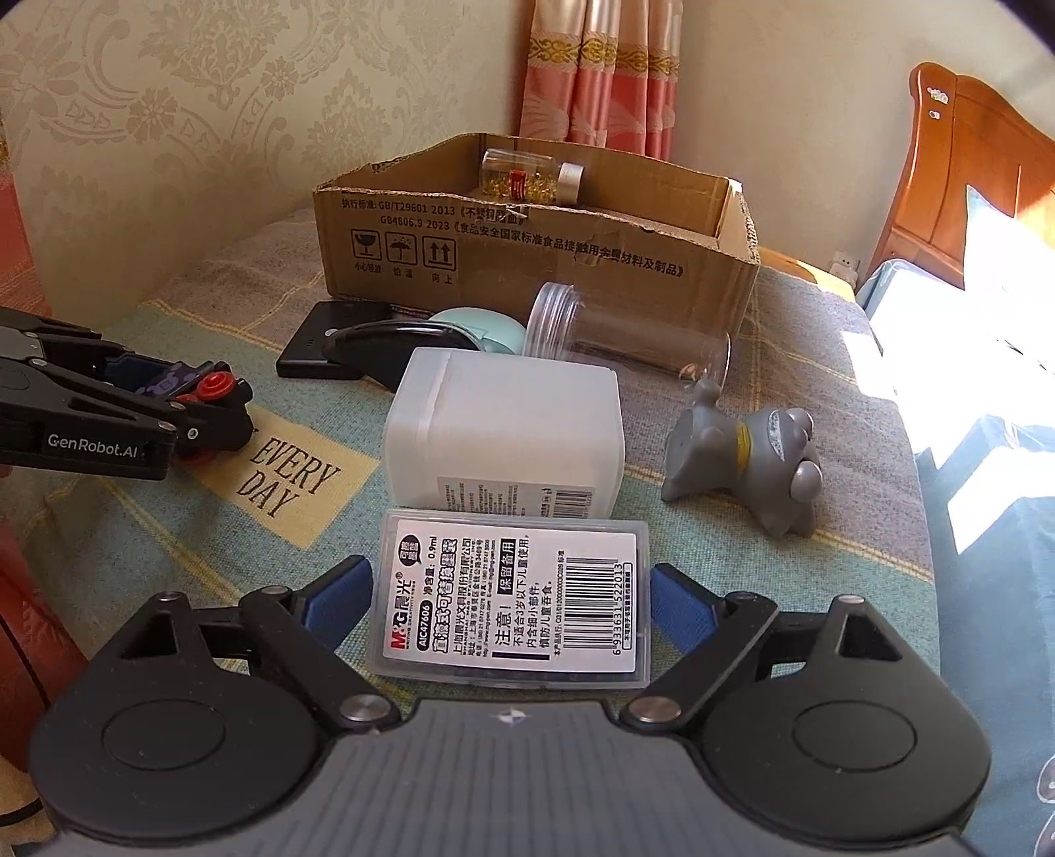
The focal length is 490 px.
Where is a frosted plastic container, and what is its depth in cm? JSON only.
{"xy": [485, 432], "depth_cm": 16.4}
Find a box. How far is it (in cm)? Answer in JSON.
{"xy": [657, 239], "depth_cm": 20.6}
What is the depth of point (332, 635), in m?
0.11
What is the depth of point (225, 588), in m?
0.16
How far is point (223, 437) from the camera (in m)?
0.19
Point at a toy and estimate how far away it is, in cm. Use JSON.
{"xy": [763, 456], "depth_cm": 17.3}
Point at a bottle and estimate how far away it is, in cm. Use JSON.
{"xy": [521, 177], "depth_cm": 38.6}
